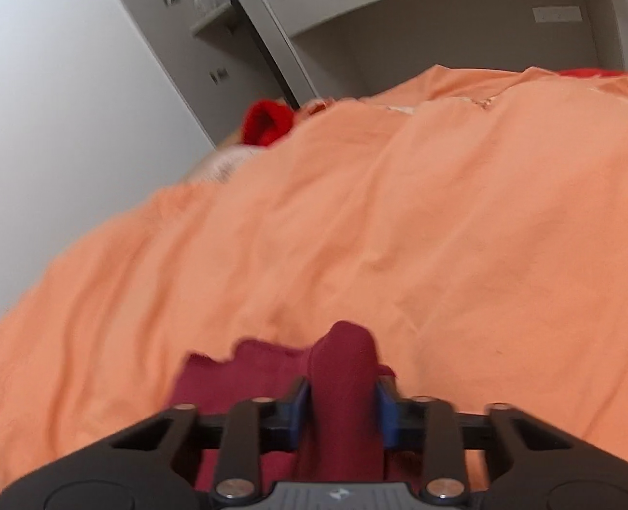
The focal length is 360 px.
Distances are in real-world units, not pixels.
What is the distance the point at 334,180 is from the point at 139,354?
0.285m

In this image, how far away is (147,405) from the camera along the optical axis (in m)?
0.284

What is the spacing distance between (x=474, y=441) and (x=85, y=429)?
14.84 inches

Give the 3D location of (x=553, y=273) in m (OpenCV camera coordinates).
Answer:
(0.144, 0.007, 0.178)

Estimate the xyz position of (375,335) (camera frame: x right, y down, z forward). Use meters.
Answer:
(0.040, 0.053, 0.226)

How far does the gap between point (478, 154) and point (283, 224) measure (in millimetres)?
209

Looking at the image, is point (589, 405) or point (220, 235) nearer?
point (589, 405)

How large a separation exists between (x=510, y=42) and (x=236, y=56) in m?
1.518

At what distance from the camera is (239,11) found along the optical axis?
1184 mm

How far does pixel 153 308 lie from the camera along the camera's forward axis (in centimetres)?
40.2

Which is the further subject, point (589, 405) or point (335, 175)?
point (335, 175)

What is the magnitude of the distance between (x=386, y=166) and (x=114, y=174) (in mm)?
1469

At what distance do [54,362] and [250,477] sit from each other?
1.697ft

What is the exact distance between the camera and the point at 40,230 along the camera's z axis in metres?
1.132

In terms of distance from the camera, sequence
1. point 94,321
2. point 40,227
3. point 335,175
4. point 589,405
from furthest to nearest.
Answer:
point 40,227, point 94,321, point 335,175, point 589,405

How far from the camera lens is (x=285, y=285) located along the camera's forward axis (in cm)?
30.5

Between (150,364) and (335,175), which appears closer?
(150,364)

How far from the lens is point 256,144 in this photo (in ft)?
3.285

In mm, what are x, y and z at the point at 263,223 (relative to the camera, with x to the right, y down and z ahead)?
(-58, -37, 410)

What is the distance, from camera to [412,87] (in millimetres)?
856

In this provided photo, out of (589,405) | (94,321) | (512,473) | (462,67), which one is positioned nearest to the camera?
(512,473)

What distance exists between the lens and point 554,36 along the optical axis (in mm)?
1213

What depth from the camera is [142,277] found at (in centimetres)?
49.0
